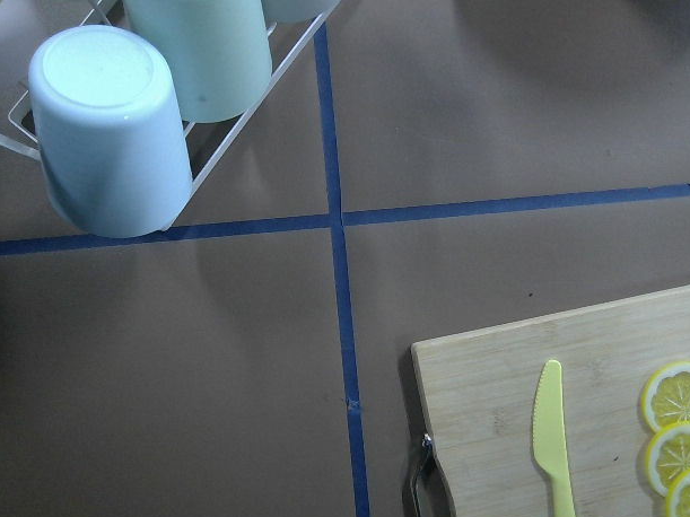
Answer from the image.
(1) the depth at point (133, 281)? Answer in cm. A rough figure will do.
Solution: 37 centimeters.
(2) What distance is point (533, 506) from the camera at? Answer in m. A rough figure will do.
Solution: 0.37 meters.
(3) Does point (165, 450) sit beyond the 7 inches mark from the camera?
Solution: Yes.
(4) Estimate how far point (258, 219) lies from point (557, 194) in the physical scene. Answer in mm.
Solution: 222 millimeters.
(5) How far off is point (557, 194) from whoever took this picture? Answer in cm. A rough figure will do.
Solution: 39 centimeters.
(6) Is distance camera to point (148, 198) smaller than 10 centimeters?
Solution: No.
